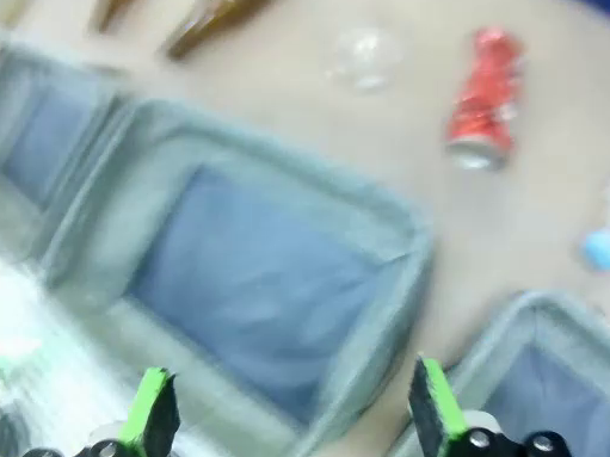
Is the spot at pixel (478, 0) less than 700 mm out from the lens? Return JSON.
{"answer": true}
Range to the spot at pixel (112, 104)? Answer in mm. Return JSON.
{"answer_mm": 396}
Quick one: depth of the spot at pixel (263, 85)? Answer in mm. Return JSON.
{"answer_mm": 437}
